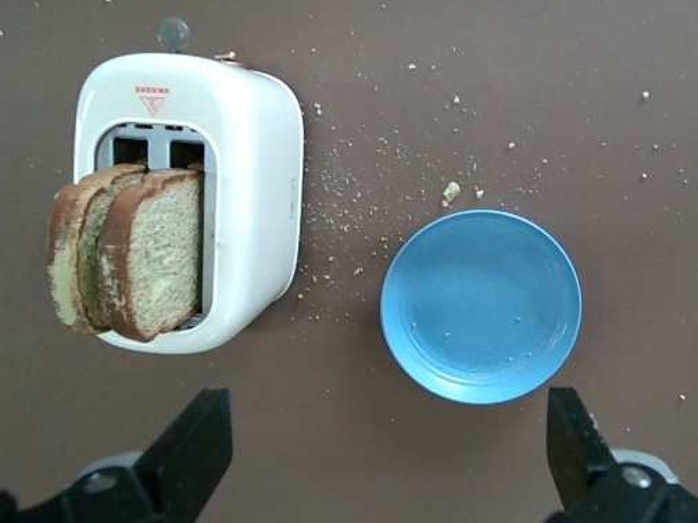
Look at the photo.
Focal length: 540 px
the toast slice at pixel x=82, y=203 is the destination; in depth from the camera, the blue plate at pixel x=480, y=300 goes closer
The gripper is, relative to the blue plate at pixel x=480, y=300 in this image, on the left.
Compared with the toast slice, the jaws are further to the right in the image.
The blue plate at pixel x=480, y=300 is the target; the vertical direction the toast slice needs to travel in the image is down.
